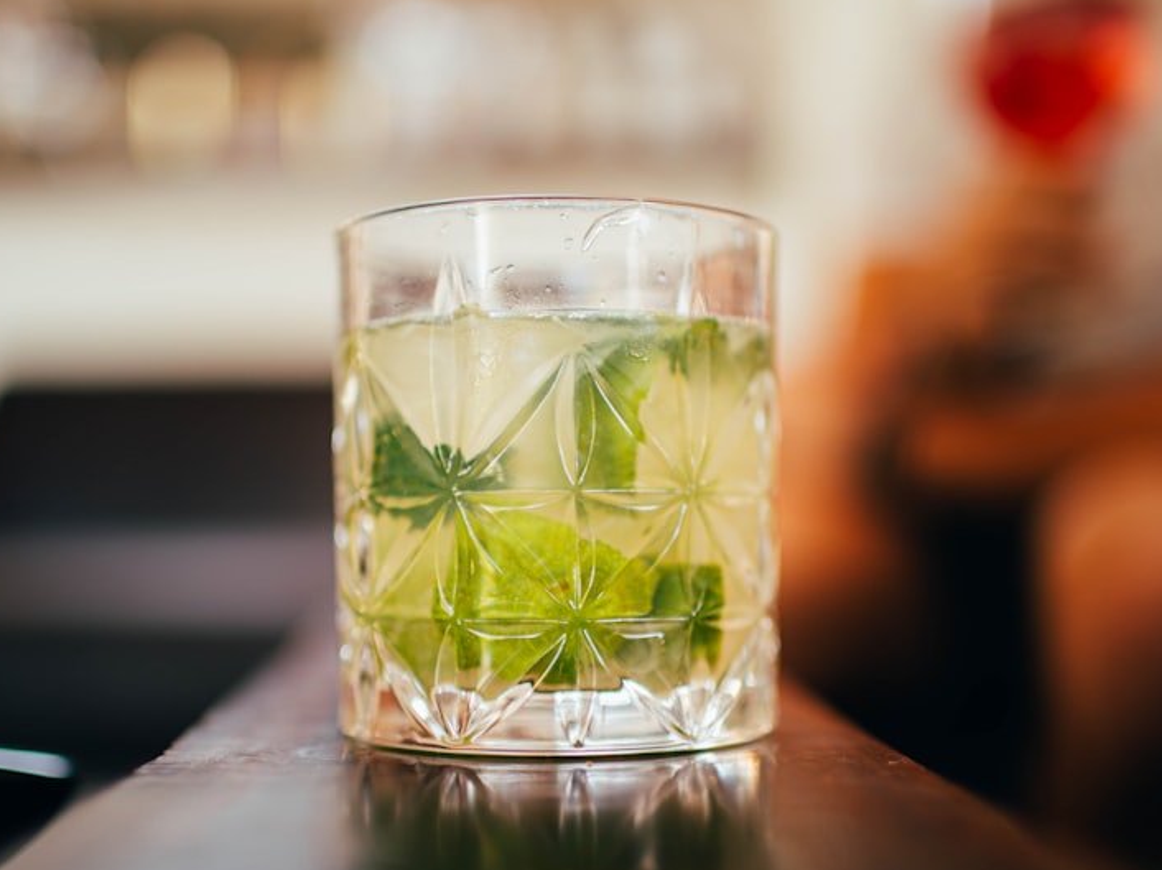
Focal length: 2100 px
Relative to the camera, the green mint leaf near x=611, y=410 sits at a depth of 40.3 centimetres.
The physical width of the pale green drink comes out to 8.9 centimetres.
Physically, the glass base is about 8.2 centimetres in length.
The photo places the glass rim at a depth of 40.1 centimetres.
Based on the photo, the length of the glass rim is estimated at 8.3 centimetres.
